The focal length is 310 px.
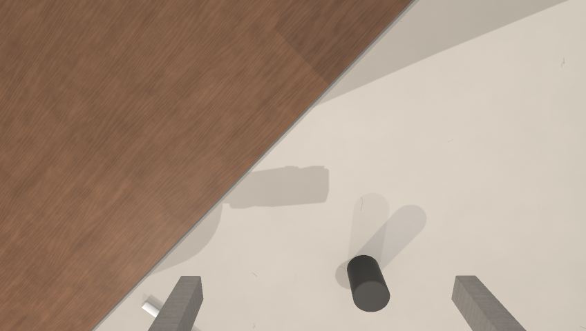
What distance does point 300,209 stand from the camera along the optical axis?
0.813 ft

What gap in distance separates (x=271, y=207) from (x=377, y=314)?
0.444 feet

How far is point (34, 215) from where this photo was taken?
1050 millimetres

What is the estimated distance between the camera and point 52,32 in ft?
2.92

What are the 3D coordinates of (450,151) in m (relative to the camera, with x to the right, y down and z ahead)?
(0.118, -0.011, 0.230)

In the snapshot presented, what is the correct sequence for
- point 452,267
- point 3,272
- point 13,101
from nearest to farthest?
point 452,267 < point 13,101 < point 3,272

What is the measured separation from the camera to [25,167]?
100.6cm

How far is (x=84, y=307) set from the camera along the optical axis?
114.3 cm

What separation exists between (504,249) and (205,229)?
24.6cm

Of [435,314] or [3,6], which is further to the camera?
[3,6]

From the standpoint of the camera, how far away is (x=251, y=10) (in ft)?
2.80

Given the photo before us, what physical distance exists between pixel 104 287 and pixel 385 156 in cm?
124.5

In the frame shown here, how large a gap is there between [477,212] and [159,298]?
11.05 inches

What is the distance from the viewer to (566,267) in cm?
25.1

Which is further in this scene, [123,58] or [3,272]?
[3,272]

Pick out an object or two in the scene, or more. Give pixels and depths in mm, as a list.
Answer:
- cylinder (367, 284): 222 mm

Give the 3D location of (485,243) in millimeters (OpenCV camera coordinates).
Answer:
(156, 64, 249)

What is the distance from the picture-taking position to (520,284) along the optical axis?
257mm
